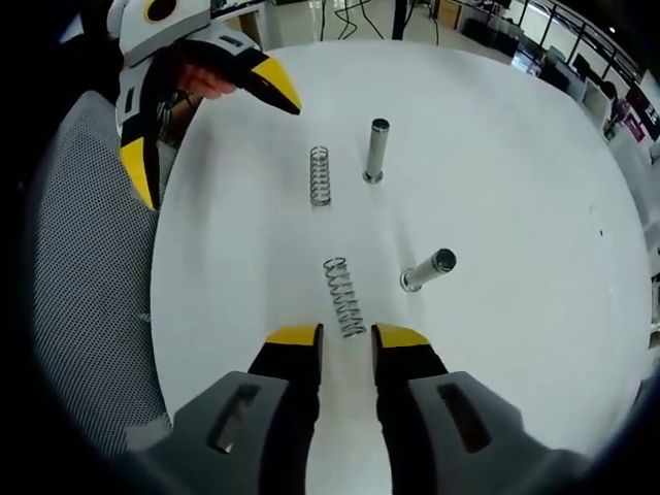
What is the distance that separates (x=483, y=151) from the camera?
0.210 meters

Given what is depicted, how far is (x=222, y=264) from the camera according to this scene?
15.4 cm

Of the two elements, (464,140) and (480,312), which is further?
(464,140)

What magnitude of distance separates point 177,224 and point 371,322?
192mm

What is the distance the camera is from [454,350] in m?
0.125

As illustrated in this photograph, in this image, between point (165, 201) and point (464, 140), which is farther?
point (464, 140)

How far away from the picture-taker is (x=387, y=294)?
0.144 metres

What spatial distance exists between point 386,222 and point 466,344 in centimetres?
11.4

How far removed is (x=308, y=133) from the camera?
21.1cm

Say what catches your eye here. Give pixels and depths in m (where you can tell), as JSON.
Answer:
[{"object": "spring", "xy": [344, 297], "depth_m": 0.143}, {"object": "mesh chair", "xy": [83, 258]}]

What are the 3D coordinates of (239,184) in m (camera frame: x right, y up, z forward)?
(-0.091, 0.051, 0.185)

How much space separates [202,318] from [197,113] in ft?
0.999

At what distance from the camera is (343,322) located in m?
0.136

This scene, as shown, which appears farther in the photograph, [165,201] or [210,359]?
[165,201]

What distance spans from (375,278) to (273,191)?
0.366ft

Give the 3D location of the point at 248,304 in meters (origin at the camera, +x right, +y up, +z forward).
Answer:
(-0.063, -0.046, 0.141)

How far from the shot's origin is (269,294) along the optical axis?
0.145 metres

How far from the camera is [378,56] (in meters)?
0.299
